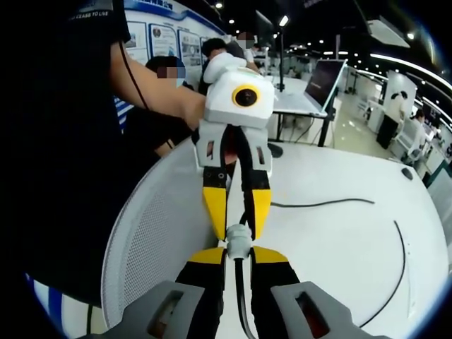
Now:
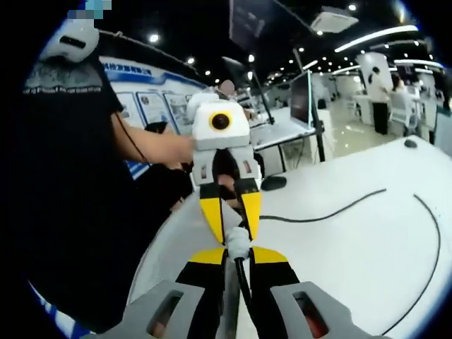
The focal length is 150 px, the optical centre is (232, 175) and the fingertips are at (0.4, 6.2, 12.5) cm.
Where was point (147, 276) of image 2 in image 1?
[126, 229]
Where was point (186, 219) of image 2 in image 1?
[174, 168]
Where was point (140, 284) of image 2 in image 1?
[119, 239]
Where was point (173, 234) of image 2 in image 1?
[158, 183]
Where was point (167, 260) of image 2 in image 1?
[149, 212]
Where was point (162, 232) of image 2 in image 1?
[146, 179]
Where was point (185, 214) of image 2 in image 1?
[174, 162]
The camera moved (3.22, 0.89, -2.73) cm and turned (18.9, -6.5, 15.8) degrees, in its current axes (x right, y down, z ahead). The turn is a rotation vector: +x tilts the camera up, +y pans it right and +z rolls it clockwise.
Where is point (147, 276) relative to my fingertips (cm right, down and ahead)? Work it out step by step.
Same point in image 1: (126, 229)
Lens distortion: too large to triangulate
Depth ≈ 16.7 cm
Right of the camera ≈ -13.5 cm
Down from the camera ≈ 15.9 cm
Offset = (right, down, depth) - fingertips = (-13.5, 15.9, 16.7) - (0.4, 6.2, 12.5) = (-13.9, 9.7, 4.2) cm
If I closed now, would that point be between the fingertips? no
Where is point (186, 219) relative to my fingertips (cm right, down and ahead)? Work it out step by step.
Same point in image 1: (174, 168)
Lens distortion: too large to triangulate
Depth ≈ 31.0 cm
Right of the camera ≈ -10.2 cm
Down from the camera ≈ 9.8 cm
Offset = (right, down, depth) - fingertips = (-10.2, 9.8, 31.0) - (0.4, 6.2, 12.5) = (-10.6, 3.6, 18.5) cm
If I closed now, would that point be between the fingertips? no
